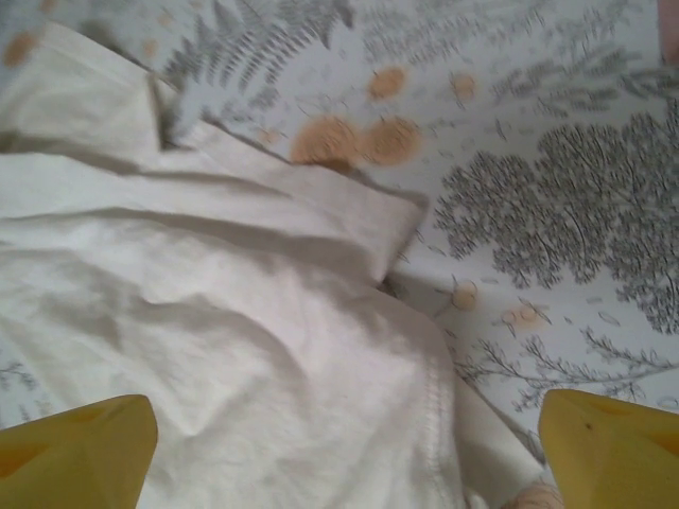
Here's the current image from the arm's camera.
> I'd like the distance from the camera to the point at 453,198.
approx. 8.6 inches
> I'd like the distance from the camera to the point at 366,449.
approx. 7.1 inches
> I'd like the distance from the camera to the point at 617,139.
approx. 7.7 inches
> I'd like the distance from the camera to the point at 127,329.
approx. 9.6 inches
> I'd like the distance from the camera to the point at 378,138.
approx. 9.5 inches
> I'd like the distance from the camera to the point at 174,441.
approx. 9.0 inches
> Work out how far the point at 563,52 is from the camera's viewpoint.
approx. 8.4 inches
